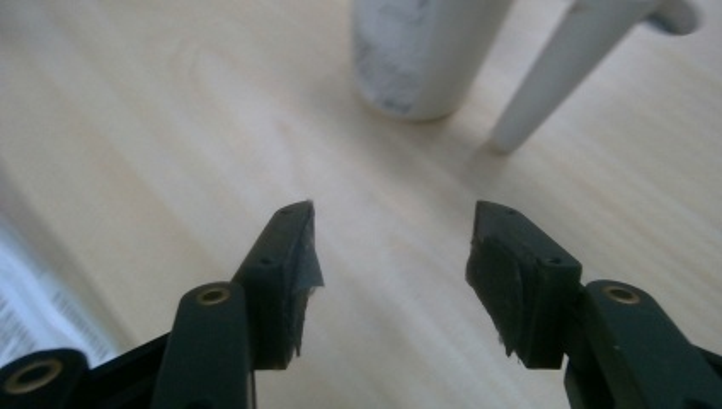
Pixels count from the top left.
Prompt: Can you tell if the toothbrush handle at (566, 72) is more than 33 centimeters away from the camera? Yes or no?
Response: No.

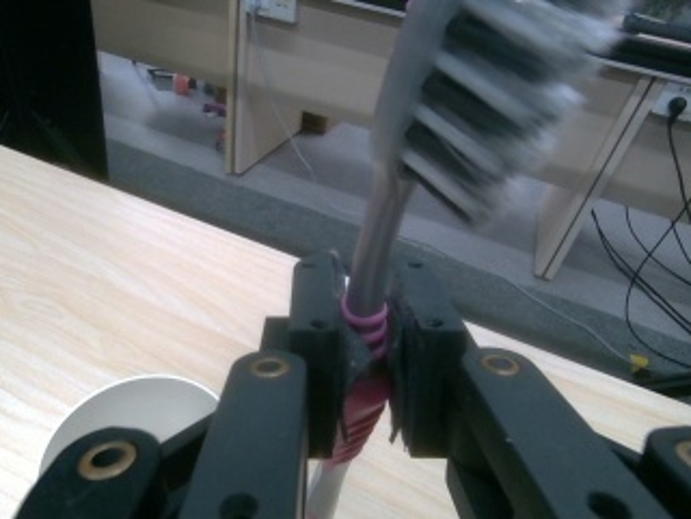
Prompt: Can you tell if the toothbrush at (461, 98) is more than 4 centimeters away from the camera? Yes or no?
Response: Yes.

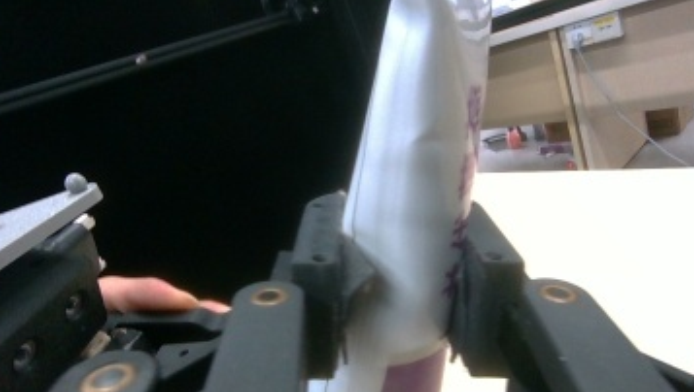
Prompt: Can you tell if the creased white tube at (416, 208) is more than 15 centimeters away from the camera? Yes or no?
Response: No.

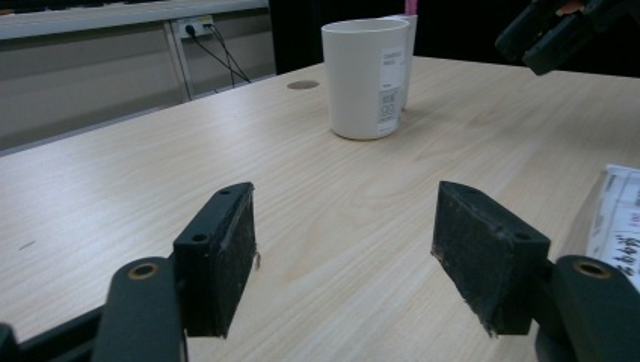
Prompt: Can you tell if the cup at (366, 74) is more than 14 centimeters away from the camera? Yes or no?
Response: Yes.

